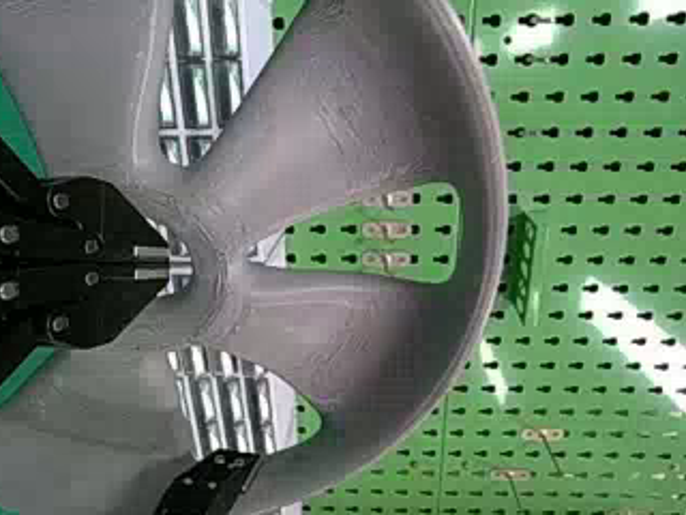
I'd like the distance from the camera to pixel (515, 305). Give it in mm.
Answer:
approx. 755 mm
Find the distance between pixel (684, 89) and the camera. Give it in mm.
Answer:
approx. 640 mm
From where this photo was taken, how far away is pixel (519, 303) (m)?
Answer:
approx. 0.726 m
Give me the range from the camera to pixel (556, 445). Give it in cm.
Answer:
approx. 85.9 cm
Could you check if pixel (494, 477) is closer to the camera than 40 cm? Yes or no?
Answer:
no
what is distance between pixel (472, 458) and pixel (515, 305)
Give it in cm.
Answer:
approx. 33.4 cm
